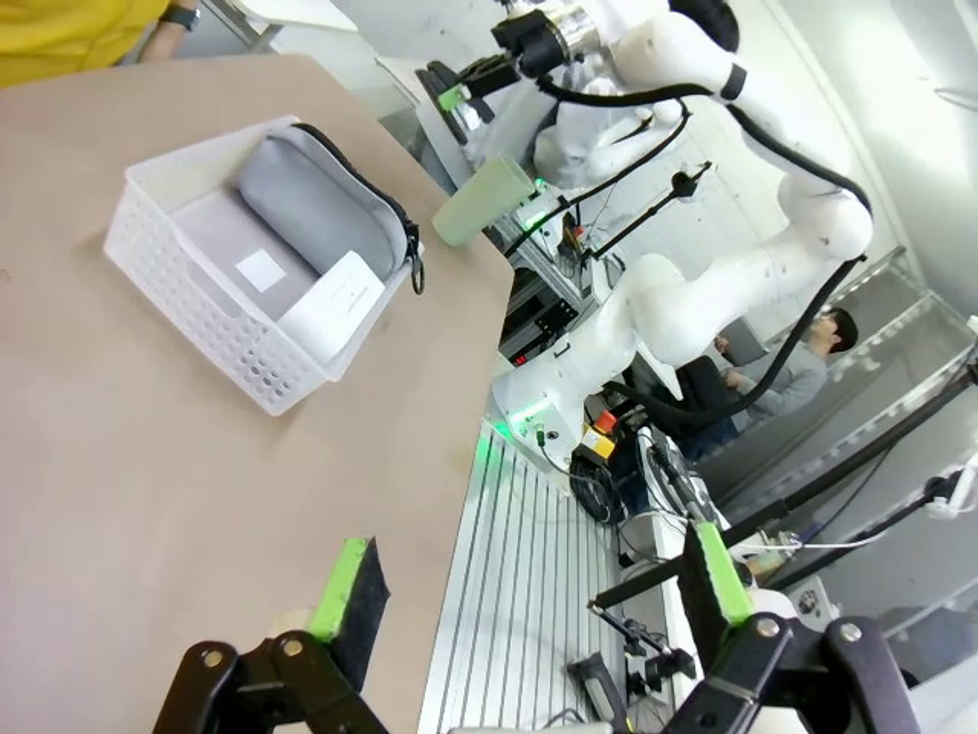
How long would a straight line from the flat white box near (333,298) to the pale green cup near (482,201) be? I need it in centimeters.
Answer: 52.2 centimeters
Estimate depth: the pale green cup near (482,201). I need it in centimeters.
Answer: 85.4 centimeters
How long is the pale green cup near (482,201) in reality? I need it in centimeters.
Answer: 17.9 centimeters
